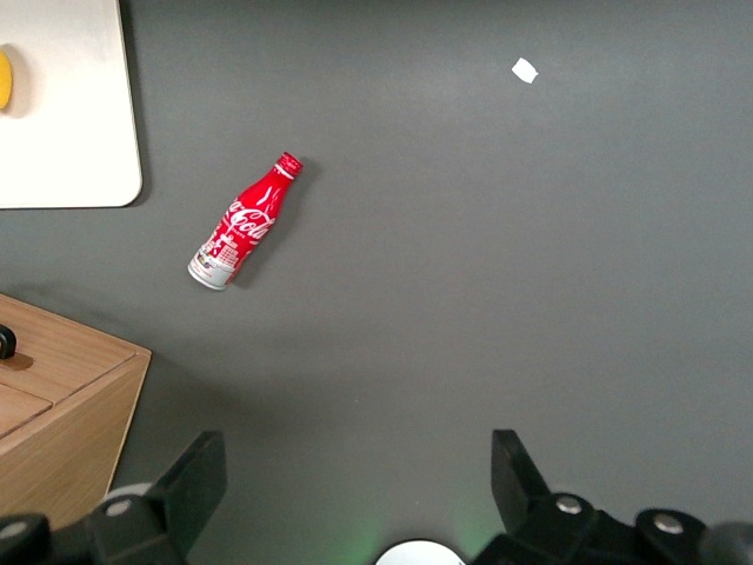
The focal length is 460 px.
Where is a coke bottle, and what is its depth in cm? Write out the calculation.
Location: (250, 217)
Opposite edges: (201, 282), (294, 158)
Apparent span = √((294 − 201)² + (282 − 158)²) = 155 px
Actual span ≈ 18.3 cm
Distance from the camera = focal length × actual span ÷ apparent span = 460 × 18.3 ÷ 155 = 54.3 cm
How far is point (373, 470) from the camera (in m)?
0.643
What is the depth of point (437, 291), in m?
0.593
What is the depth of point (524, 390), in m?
0.619
